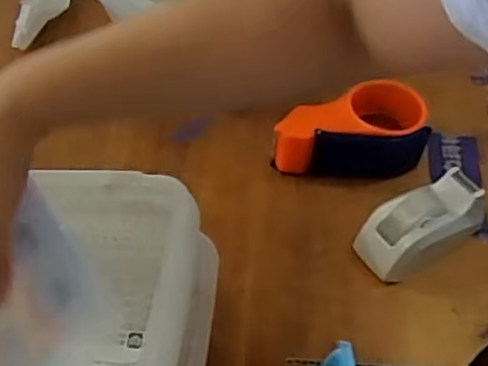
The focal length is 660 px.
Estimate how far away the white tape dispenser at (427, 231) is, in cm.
60.2
